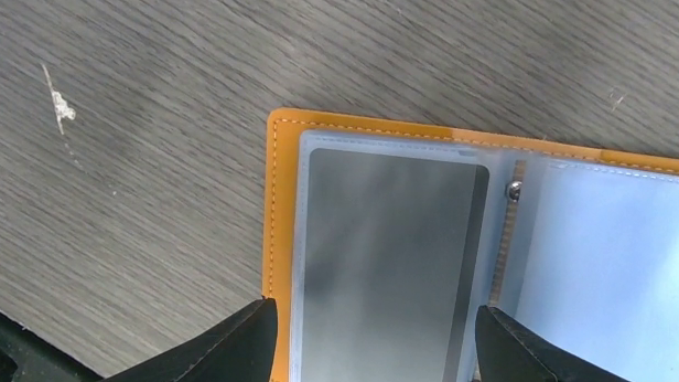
- How far are the pincers' tips from the grey card at [385, 283] (millimeters)? Digits only.
= 12
- Approach-axis distance from fingertips to the orange card holder at [280, 194], please. I need it in millimeters. Digits only.
= 39
- Left or right of the gripper: the orange card holder at [280, 194]?
= left
